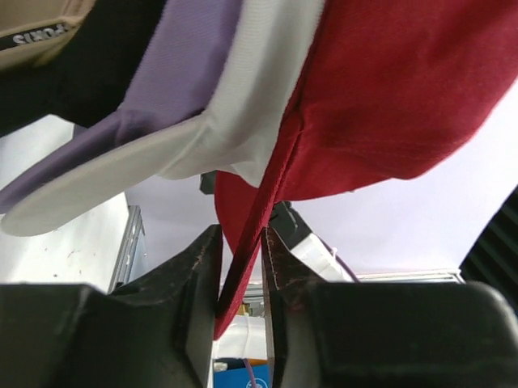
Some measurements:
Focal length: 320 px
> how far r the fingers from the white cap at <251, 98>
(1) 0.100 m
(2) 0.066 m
2
